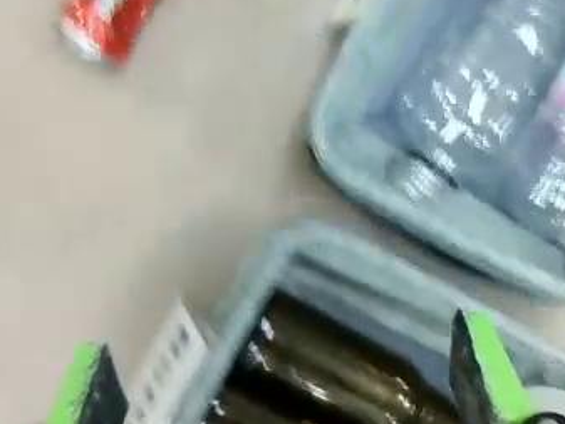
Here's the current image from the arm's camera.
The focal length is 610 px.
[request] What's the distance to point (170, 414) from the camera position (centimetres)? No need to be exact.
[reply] Roughly 33 centimetres from the viewpoint.
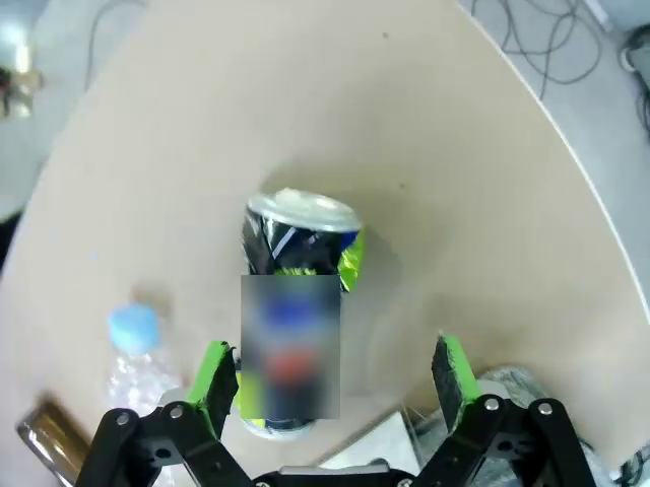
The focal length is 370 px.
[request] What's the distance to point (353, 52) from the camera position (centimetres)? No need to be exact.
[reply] Roughly 18 centimetres from the viewpoint.
